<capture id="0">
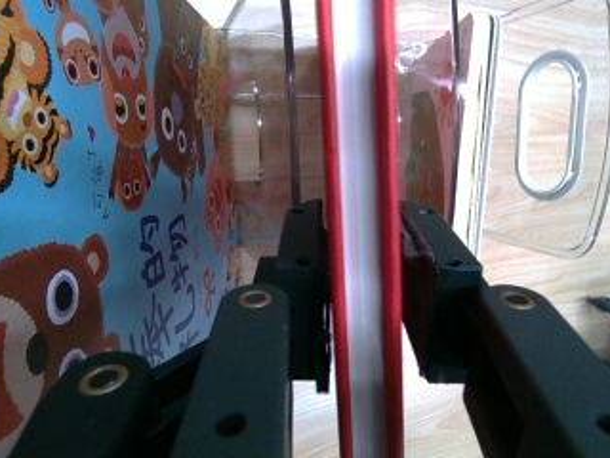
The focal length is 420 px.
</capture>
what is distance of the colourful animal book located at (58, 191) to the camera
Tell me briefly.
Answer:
I'd estimate 89 millimeters.
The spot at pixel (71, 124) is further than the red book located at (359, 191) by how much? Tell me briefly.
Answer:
It's 22 millimeters farther away.
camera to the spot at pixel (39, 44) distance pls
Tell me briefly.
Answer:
Roughly 84 millimeters.
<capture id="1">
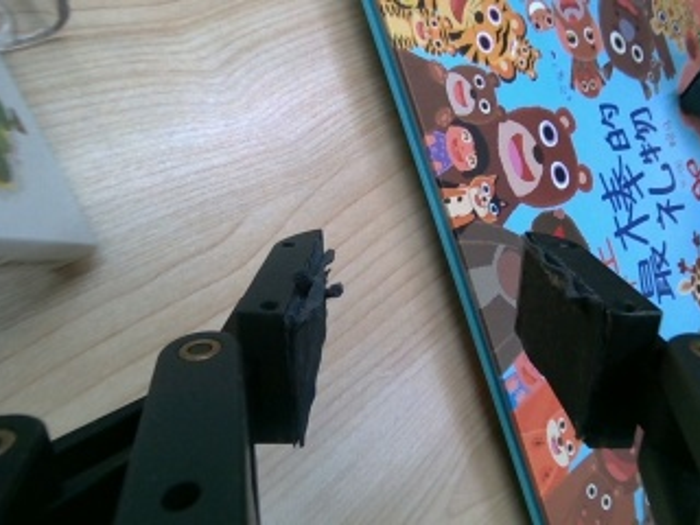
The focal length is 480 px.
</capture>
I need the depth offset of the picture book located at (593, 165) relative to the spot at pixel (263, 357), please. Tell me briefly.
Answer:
It's 129 millimeters farther away.
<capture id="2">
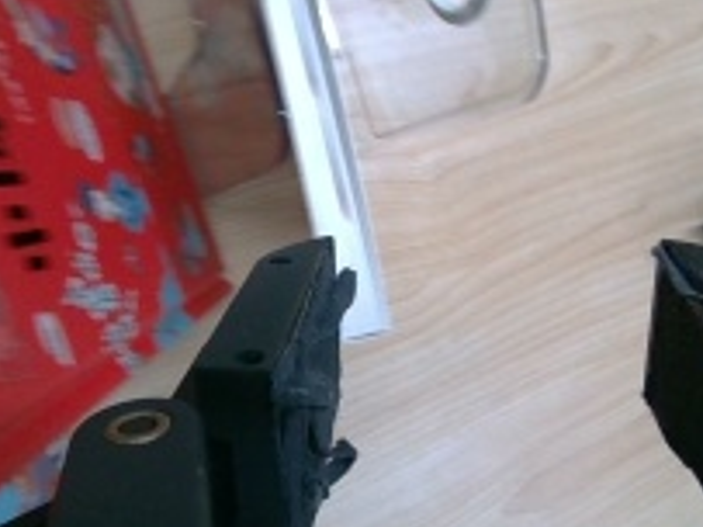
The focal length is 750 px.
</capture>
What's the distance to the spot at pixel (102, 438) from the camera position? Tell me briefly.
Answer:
Close to 72 millimeters.
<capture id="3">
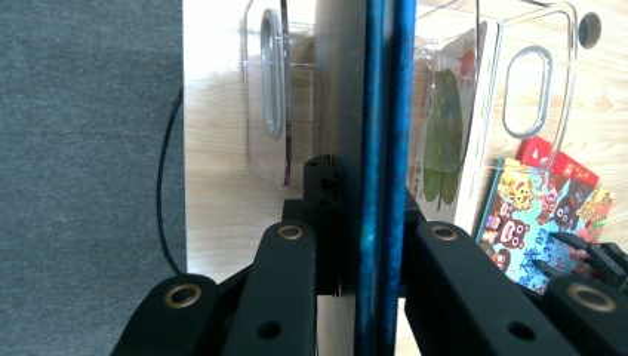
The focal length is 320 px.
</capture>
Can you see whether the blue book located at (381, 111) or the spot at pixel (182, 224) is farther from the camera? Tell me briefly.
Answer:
The spot at pixel (182, 224) is further away.
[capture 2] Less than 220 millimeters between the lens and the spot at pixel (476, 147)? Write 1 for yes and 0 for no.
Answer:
0
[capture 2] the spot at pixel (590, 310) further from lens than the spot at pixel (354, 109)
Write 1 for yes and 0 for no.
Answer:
1
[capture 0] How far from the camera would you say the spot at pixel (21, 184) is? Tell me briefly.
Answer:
Maybe 78 millimeters.
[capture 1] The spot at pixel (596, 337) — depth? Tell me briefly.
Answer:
75 millimeters from the camera.
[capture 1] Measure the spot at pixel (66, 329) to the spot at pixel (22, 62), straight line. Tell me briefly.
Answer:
Around 75 millimeters.
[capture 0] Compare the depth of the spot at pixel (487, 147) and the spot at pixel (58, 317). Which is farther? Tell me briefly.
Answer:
The spot at pixel (487, 147) is deeper.
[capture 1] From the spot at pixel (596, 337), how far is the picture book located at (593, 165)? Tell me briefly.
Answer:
Straight line: 161 millimeters.
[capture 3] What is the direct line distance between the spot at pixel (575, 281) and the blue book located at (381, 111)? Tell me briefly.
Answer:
Roughly 50 millimeters.
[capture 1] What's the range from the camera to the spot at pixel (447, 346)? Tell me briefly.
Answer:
Depth: 184 millimeters.
